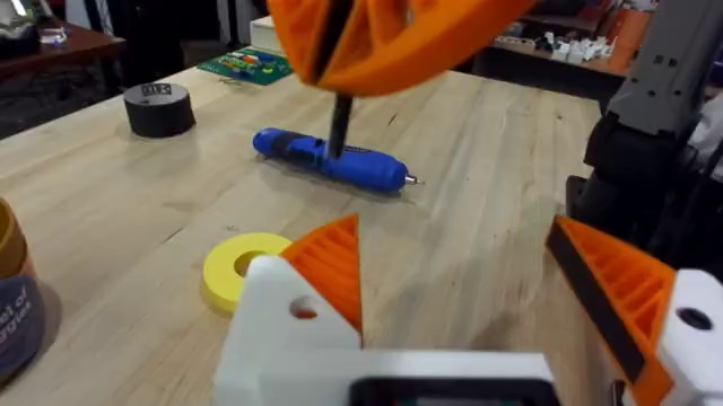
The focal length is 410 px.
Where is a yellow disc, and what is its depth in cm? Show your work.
Location: (232, 254)
Endpoints: (207, 298), (262, 234)
Size in pixels = √((262 - 207)² + (298 - 234)²) = 84 px
True size ≈ 8.0 cm
Depth = focal length · true size / size in pixels = 410 · 8.0 / 84 = 39.0 cm
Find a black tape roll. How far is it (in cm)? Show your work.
Location: (159, 111)
Endpoints: (129, 116), (190, 102)
Size in pixels = √((190 - 129)² + (116 - 102)²) = 63 px
True size ≈ 8.2 cm
Depth = focal length · true size / size in pixels = 410 · 8.2 / 63 = 53.4 cm
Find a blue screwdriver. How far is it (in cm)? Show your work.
Location: (365, 168)
Endpoints: (253, 142), (419, 181)
Size in pixels = √((419 - 253)² + (181 - 142)²) = 171 px
True size ≈ 21.9 cm
Depth = focal length · true size / size in pixels = 410 · 21.9 / 171 = 52.5 cm
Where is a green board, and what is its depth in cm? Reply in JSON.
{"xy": [262, 72], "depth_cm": 80.3}
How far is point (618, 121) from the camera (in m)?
0.386
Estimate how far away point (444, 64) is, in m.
0.084
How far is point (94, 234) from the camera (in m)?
0.405
